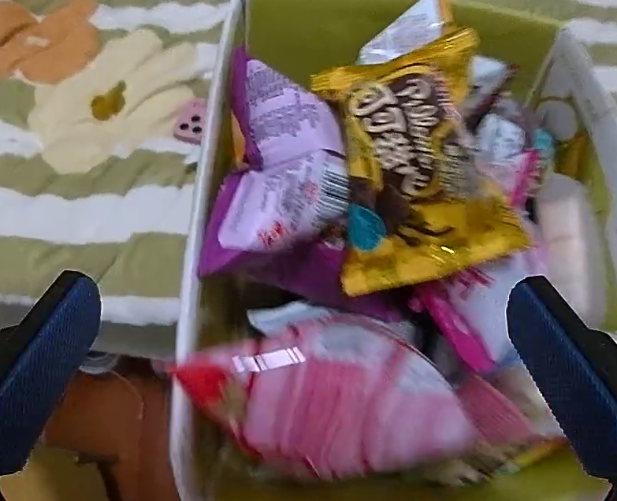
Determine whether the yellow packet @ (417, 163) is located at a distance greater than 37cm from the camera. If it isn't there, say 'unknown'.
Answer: No
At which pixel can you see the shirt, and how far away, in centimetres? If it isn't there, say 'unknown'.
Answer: unknown
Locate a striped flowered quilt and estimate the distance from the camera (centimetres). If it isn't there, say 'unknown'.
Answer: (70, 53), 63.9cm
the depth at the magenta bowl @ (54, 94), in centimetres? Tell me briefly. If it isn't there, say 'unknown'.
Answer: unknown
